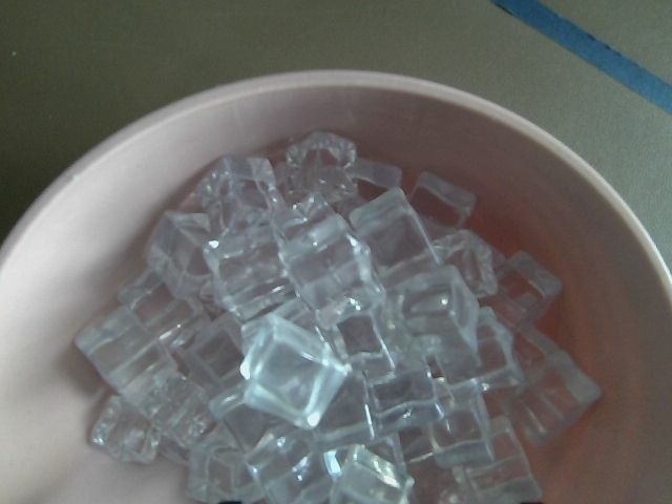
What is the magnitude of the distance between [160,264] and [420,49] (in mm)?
139

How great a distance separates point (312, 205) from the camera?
16.0cm

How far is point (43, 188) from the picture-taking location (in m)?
0.211

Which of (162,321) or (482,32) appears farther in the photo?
(482,32)

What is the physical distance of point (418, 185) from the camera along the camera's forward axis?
0.177 metres

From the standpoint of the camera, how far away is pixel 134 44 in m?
0.203

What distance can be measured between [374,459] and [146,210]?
0.112 meters

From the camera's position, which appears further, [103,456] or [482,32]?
[482,32]

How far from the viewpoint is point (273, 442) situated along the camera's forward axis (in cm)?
16.6

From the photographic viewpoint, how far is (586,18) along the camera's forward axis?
21.0 centimetres

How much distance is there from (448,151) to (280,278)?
6.6 cm

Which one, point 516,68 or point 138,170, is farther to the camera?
point 516,68

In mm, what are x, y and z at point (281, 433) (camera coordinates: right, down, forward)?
(-19, 63, 166)

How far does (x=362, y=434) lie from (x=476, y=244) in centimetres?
7.4

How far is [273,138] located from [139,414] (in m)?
0.109

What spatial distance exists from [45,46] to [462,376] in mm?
211

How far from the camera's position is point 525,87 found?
21.3 cm

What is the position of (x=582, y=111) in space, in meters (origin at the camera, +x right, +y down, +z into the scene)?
(0.109, -0.062, 0.216)

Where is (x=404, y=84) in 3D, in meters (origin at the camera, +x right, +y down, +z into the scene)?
(0.016, -0.040, 0.116)

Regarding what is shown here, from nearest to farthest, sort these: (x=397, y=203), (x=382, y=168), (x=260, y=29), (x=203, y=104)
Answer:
(x=203, y=104)
(x=397, y=203)
(x=382, y=168)
(x=260, y=29)

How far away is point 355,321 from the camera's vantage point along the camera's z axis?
15.2cm

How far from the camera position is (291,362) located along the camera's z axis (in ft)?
0.428

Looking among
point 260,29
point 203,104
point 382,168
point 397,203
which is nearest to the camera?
point 203,104
